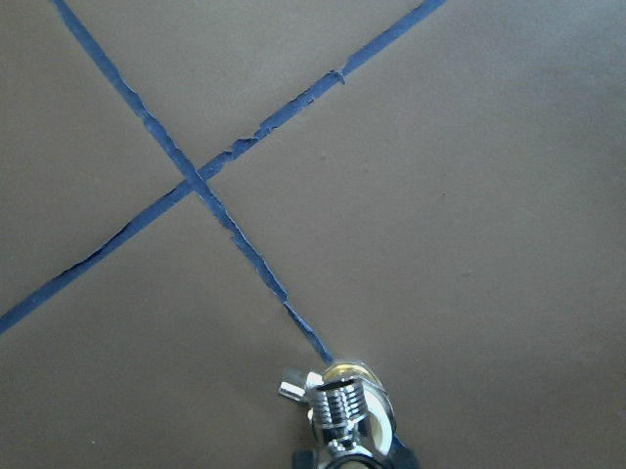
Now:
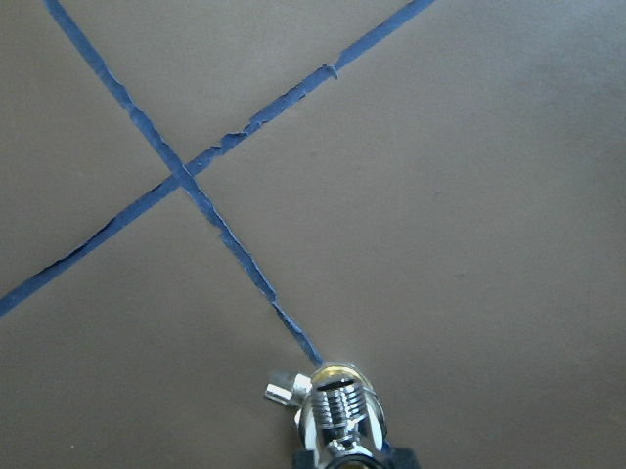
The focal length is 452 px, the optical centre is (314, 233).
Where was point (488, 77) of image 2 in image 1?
[493, 80]
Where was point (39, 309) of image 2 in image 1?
[59, 310]
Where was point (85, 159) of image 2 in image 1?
[101, 165]
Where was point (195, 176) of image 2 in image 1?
[207, 180]
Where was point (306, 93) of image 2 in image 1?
[314, 98]
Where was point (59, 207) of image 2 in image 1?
[77, 212]
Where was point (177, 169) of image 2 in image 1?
[190, 174]
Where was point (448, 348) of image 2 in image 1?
[455, 346]
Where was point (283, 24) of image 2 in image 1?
[291, 31]
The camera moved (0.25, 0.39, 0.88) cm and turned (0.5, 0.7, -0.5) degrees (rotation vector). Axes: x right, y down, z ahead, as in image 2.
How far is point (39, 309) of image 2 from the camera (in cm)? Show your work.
Match in image 1: (59, 310)
Lens distortion: small
Without the rotation = (59, 310) rotated by (-0.5, -0.7, 0.5) degrees = (51, 312)
Parallax in x = 51 - 39 = 12 px
Pixels from centre = 51 - 314 = -263 px
Depth = (focal length × move right - pixels from centre × move ahead) / parallax = (452 × 0.25 - (-263) × 0.88) / 12 = (113 - (-231.44)) / 12 = 344.44 / 12 = 28.7 cm
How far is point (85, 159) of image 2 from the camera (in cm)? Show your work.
Match in image 1: (101, 165)
Lens distortion: small
Without the rotation = (101, 165) rotated by (-0.5, -0.7, 0.5) degrees = (95, 167)
Parallax in x = 95 - 85 = 10 px
Pixels from centre = 95 - 314 = -219 px
Depth = (focal length × move right - pixels from centre × move ahead) / parallax = (452 × 0.25 - (-219) × 0.88) / 10 = (113 - (-192.72)) / 10 = 305.72 / 10 = 30.6 cm
